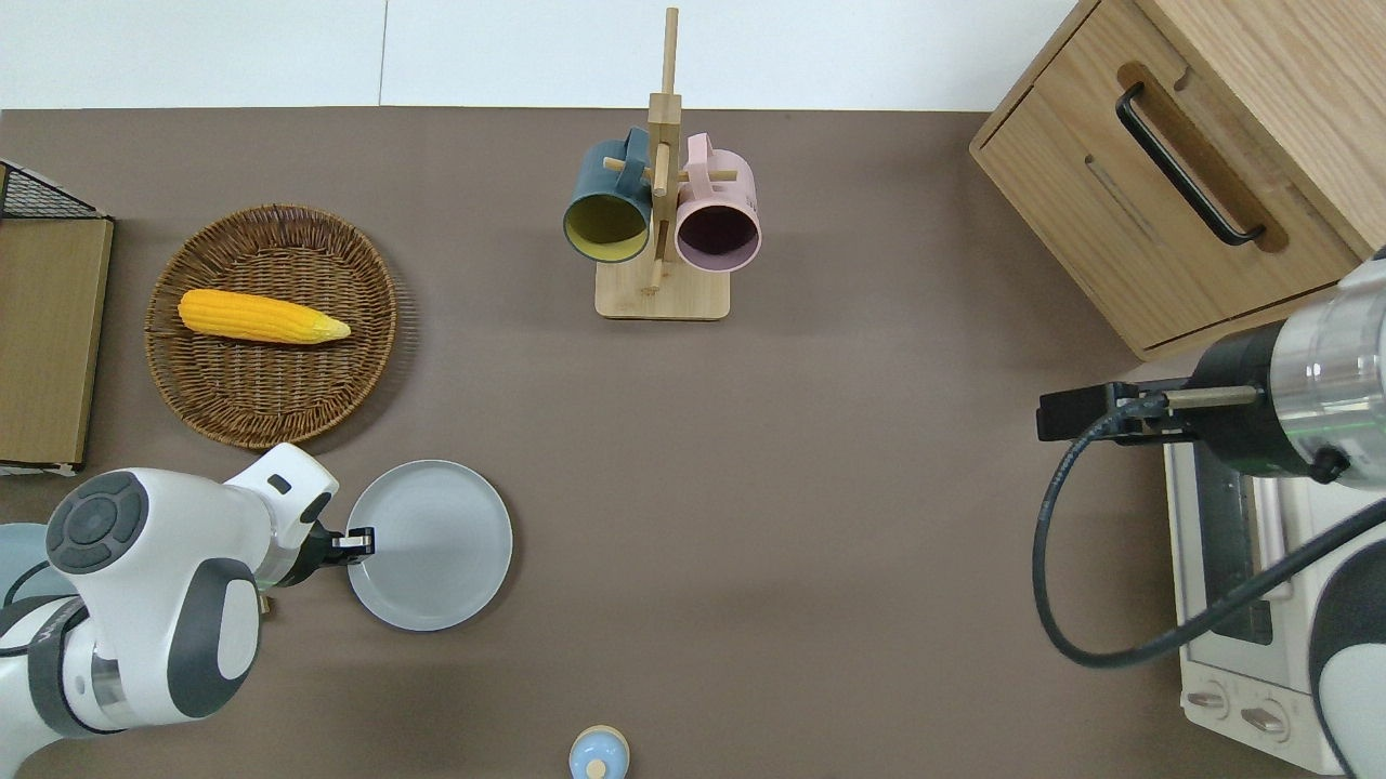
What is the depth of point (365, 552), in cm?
74.5
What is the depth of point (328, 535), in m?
0.717
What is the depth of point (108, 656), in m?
0.490
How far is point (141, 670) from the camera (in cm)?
49.1
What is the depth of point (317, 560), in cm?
69.9
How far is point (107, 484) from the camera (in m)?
0.500
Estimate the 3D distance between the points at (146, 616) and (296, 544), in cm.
15.2
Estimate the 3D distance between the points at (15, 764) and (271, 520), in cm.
21.1
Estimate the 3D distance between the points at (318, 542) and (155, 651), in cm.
20.6
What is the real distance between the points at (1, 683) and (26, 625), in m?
0.037
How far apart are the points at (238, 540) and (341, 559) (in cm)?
21.5
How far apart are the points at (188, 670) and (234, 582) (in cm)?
6.3
